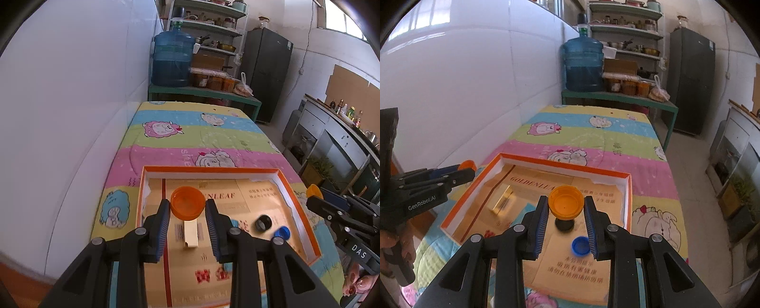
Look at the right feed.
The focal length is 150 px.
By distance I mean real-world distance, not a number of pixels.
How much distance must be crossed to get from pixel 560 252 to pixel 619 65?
109.3 centimetres

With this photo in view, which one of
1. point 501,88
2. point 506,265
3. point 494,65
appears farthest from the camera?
point 501,88

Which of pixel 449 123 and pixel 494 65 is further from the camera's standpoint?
pixel 494 65

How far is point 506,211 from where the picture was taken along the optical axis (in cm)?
23.8

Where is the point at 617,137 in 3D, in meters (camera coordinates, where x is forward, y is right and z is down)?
(0.434, 0.151, -0.074)

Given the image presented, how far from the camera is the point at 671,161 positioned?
113.4 centimetres

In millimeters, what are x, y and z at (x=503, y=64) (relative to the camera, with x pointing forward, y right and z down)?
(364, -211, -316)

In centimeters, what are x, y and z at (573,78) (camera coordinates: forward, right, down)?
(89.5, 3.3, -57.4)

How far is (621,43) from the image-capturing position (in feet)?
4.328

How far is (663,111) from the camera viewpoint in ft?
5.839

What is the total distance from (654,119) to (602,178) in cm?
204.1

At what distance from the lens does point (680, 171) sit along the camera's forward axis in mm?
1021

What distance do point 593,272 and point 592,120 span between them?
0.497 m

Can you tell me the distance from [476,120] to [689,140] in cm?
217.4

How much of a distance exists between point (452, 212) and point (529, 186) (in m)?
0.170

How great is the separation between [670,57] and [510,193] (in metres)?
2.214

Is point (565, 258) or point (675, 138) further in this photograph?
point (675, 138)

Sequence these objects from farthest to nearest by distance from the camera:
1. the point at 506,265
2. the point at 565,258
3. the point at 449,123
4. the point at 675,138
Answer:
the point at 675,138
the point at 449,123
the point at 565,258
the point at 506,265

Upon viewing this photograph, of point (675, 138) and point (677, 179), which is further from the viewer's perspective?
point (675, 138)

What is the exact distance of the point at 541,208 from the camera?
0.095 meters

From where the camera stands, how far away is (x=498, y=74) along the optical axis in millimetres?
361

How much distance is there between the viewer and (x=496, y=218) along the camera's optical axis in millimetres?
226

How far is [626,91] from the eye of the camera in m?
0.860
